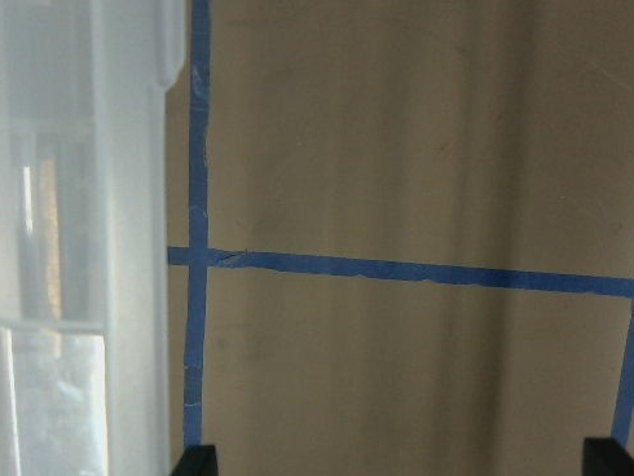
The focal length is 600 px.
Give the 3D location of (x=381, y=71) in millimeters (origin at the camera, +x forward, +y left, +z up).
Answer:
(297, -32, 83)

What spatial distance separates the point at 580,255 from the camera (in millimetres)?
307

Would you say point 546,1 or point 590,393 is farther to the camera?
point 590,393

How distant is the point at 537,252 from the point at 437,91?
9.9 centimetres

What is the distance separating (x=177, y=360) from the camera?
33.4 centimetres

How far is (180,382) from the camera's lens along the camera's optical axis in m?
0.337

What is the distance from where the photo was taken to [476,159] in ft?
0.990

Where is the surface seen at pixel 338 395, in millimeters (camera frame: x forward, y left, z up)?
(331, -12, -87)

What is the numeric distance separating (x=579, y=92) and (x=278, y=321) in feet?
0.641

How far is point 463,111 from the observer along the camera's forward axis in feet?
0.977

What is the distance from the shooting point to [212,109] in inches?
12.09

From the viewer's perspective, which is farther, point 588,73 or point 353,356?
point 353,356

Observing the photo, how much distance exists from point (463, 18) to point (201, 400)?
24.5 cm

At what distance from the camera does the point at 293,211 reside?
31.4 cm

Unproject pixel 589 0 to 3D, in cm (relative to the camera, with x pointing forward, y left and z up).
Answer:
(28.3, -13.3, 11.6)

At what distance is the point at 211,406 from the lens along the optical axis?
1.109 ft

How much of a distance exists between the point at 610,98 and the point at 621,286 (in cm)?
9.8

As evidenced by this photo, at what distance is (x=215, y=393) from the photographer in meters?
0.336

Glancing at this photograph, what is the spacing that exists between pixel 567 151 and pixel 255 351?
19.5cm

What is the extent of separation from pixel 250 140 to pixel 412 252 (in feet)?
0.335
